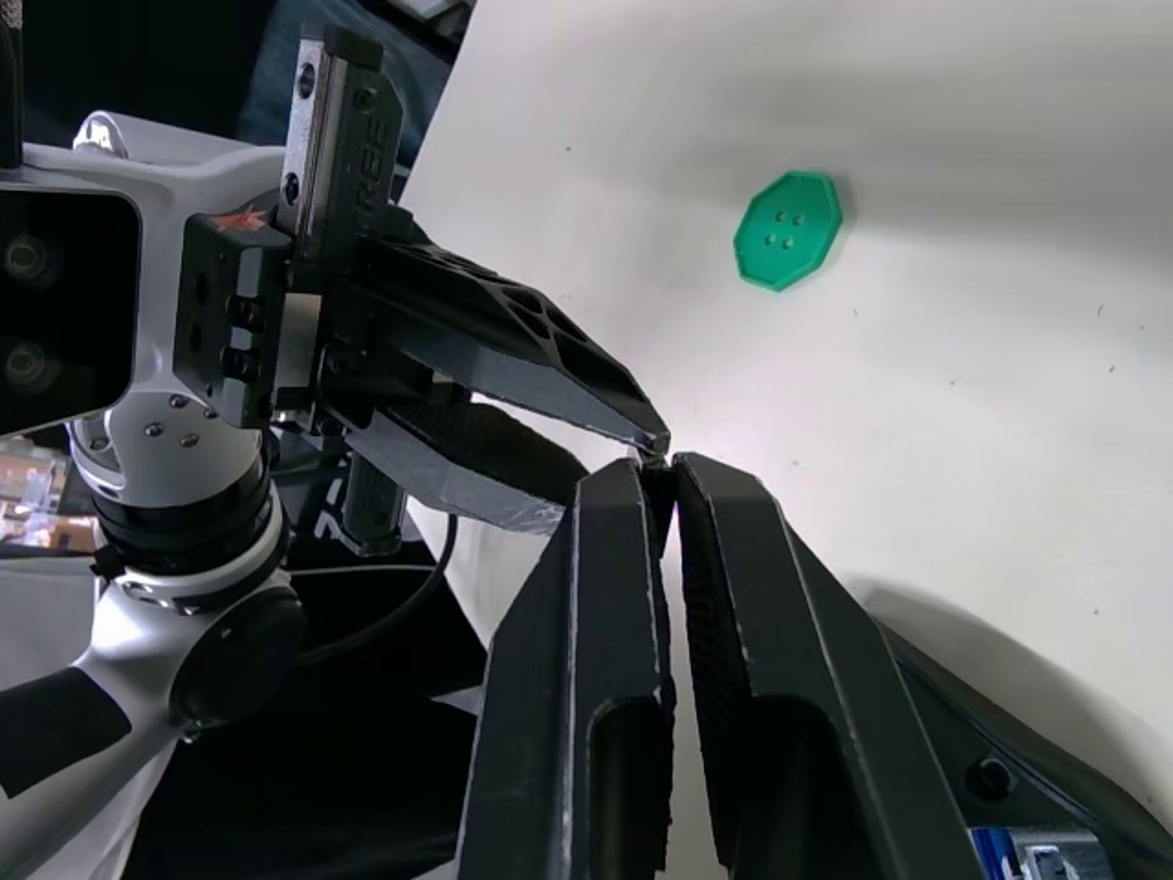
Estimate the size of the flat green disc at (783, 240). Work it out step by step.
Actual size ≈ 4.4 cm
Endpoints: (765, 287), (810, 173)
Size in pixels = sqrt((810 - 765)^2 + (287 - 173)^2) = 123 px
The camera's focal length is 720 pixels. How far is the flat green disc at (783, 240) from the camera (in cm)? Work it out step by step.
Depth = focal length * actual size / size in pixels = 720 * 4.4 / 123 = 25.8 cm
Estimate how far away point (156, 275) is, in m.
0.144
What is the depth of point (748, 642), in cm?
6.2
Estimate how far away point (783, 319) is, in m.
0.264
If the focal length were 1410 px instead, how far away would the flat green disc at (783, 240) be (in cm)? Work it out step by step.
Depth = focal length * actual size / size in pixels = 1410 * 4.4 / 123 = 50.4 cm
